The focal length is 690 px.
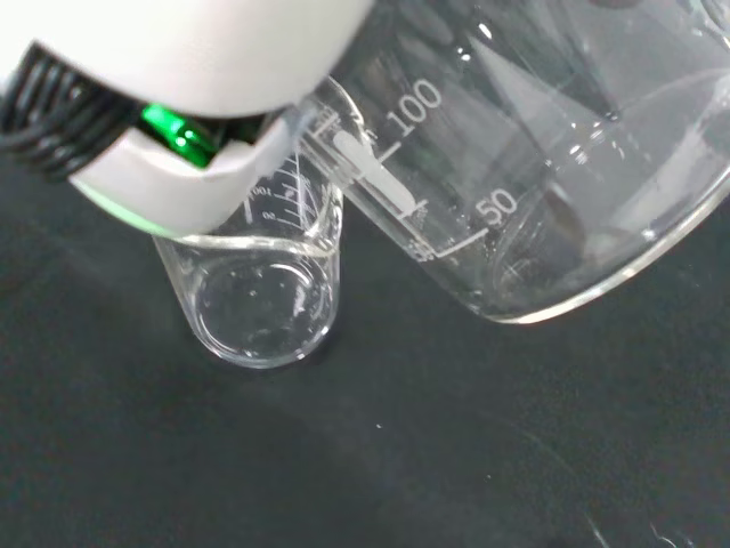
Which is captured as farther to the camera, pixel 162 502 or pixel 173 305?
pixel 173 305

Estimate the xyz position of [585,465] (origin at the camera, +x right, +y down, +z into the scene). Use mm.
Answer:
(83, 73, 267)

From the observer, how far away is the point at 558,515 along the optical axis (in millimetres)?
258

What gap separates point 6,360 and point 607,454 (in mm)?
237

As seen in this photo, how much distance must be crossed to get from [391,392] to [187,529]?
9.0cm

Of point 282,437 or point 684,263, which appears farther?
point 684,263

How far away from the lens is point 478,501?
259 millimetres

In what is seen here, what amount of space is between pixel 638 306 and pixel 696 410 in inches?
1.89

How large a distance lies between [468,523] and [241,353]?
0.108m

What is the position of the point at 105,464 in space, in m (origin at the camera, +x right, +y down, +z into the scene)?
(-0.097, 0.070, 0.259)

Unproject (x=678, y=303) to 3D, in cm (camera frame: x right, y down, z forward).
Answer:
(13.4, 1.2, 30.3)

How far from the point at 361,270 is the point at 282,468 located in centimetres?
9.1

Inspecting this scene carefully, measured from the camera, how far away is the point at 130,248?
0.304 metres

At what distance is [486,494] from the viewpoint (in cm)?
26.0

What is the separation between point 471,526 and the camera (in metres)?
0.255

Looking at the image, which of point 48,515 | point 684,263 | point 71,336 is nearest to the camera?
point 48,515

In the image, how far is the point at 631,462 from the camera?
269 millimetres

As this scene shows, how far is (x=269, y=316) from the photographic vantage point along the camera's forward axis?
28.7cm

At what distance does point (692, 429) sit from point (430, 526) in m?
0.111

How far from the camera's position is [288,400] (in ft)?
0.900

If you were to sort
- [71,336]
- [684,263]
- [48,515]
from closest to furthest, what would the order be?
[48,515] → [71,336] → [684,263]

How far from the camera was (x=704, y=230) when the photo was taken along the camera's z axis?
32.2cm
